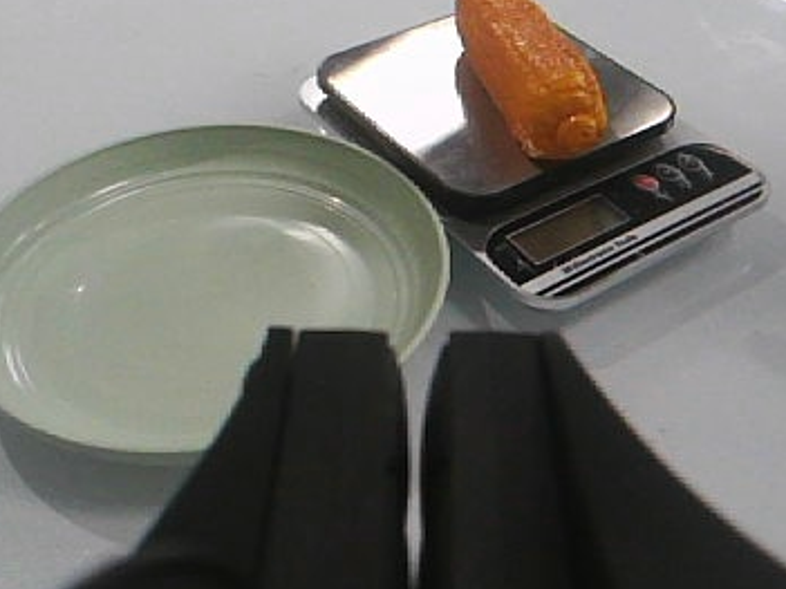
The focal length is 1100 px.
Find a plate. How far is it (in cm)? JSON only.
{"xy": [117, 292], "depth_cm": 45.9}
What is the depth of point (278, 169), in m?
0.52
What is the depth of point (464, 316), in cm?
45.8
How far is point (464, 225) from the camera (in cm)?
47.2
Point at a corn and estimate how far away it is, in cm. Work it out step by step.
Position in the image: (540, 79)
Edges: (488, 91), (570, 41)
Apparent span = sqrt((570 - 488)**2 + (91 - 41)**2) = 96 px
True span ~ 4.3 cm
Distance = focal length * true span / apparent span = 1100 * 4.3 / 96 = 49.3 cm
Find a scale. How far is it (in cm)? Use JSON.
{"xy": [560, 229], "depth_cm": 47.1}
